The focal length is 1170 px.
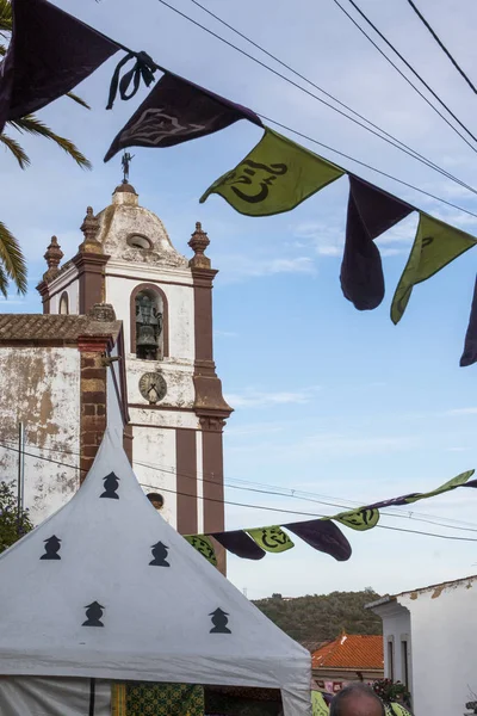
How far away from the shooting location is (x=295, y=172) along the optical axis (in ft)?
19.7

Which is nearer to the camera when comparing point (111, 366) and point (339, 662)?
point (111, 366)

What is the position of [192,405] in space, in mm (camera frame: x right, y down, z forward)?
(-1279, 1313, 32531)

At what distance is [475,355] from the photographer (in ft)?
22.7

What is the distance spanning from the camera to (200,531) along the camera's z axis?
31109 millimetres

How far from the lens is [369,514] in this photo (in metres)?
11.1

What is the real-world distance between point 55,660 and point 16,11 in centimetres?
465

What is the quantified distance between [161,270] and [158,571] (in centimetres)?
2467

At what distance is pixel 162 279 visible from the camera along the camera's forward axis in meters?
33.2

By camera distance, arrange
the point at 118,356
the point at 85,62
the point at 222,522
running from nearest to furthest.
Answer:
the point at 85,62 → the point at 118,356 → the point at 222,522

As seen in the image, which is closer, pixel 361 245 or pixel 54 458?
pixel 361 245

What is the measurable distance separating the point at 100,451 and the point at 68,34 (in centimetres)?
507

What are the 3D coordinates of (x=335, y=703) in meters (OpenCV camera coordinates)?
(0.29, 1.03, 3.49)

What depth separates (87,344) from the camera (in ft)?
48.8

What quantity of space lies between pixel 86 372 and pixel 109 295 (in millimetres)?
17549

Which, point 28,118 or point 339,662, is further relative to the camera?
point 339,662

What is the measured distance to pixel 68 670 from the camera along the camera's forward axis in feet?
26.7

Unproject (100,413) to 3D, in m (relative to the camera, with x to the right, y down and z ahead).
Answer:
(-1.74, 0.70, 14.79)

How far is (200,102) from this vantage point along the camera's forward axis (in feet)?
18.7

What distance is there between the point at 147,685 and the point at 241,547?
268cm

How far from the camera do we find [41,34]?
5.40m

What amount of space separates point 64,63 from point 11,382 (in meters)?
10.0

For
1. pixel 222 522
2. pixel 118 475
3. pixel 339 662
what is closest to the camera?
pixel 118 475
